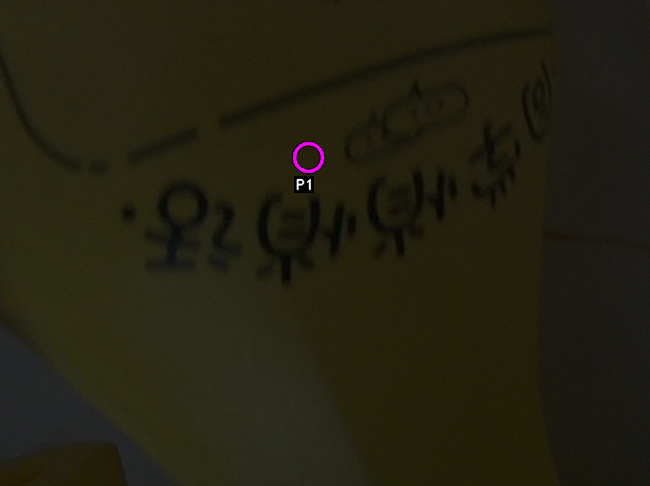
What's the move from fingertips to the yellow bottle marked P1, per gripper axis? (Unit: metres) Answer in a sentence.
Move 0.007 m left, 0.055 m up and 0.023 m back.
